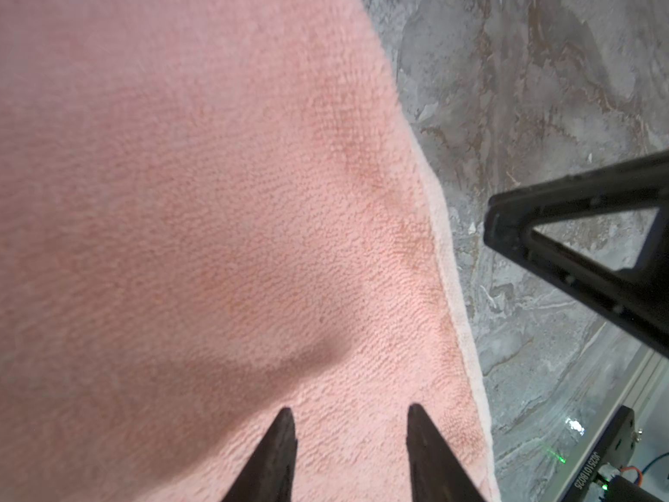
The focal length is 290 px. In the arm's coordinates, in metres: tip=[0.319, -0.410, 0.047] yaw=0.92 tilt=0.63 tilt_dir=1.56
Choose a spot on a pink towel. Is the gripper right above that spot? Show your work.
Pink towel: at (199, 256)
Where the gripper would land: (317, 388)
Gap right in the picture ≈ -0.038 m
Gap up in the picture ≈ 0.052 m
Picture right, in the arm's axes = (cos(yaw), sin(yaw)) = (cos(0.92), sin(0.92)) = (0.606, 0.796)
Picture up, in the arm's axes = (-sin(yaw), cos(yaw)) = (-0.796, 0.606)
Move = gap right · picture right + gap up · picture up = -0.038 · (0.606, 0.796) + 0.052 · (-0.796, 0.606) = (-0.064, 0.001) m
Target = tip + move = (0.319, -0.410) + (-0.064, 0.001) = (0.255, -0.409) m
Distance to move = √((-0.064)² + 0.001²) = 0.064 m
Lined up (within 0.02 m)? 0.064 ≥ 0.02, so no
